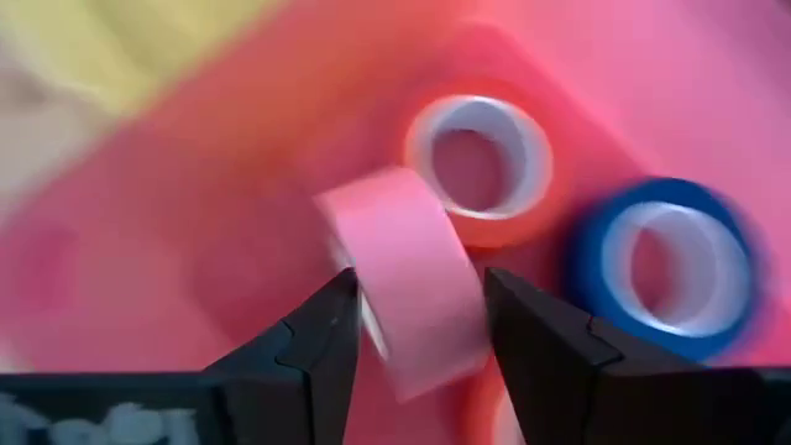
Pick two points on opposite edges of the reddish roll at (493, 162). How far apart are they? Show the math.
Actual size: about 6.4 cm
Opposite edges: (439, 87), (543, 230)
Apparent size = sqrt((543 - 439)^2 + (230 - 87)^2) = 177 px
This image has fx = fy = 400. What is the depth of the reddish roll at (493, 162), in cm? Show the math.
Distance = focal length * actual size / apparent size = 400 * 6.4 / 177 = 14.5 cm
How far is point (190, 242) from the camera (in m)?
0.151
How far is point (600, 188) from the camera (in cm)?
16.0
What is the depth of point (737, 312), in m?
0.142
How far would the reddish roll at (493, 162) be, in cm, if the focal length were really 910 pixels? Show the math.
Distance = focal length * actual size / apparent size = 910 * 6.4 / 177 = 32.9 cm
